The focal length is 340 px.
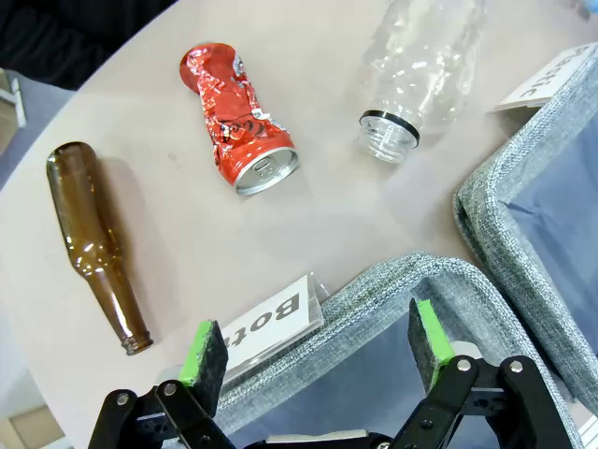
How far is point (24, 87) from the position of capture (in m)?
1.311

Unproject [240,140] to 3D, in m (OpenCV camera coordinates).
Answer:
(-0.039, -0.059, 0.216)

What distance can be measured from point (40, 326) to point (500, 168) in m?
0.442

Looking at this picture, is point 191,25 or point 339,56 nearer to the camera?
point 339,56

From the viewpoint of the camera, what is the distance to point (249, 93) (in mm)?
245

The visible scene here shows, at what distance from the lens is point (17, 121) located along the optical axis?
1290 mm

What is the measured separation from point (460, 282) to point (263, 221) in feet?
0.492

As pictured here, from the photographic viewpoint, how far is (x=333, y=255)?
9.75 inches

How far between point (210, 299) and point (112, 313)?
80 millimetres

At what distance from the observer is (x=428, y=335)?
4.36 inches

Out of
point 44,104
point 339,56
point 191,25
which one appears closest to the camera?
point 339,56

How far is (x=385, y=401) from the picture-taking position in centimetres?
22.8

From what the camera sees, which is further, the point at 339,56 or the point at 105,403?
the point at 339,56

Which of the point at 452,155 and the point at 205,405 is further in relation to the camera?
the point at 452,155

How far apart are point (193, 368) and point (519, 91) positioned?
0.298 m

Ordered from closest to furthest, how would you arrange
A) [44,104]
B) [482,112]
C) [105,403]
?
1. [105,403]
2. [482,112]
3. [44,104]

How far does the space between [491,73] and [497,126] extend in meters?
0.052

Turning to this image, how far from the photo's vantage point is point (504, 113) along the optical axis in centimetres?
23.5

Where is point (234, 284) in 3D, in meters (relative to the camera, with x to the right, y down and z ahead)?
(-0.050, 0.043, 0.257)

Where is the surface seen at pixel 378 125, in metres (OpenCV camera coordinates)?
(0.049, -0.065, 0.201)

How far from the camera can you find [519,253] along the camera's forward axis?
14.8 cm

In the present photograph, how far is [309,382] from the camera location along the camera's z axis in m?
0.237

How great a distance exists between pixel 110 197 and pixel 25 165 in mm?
169
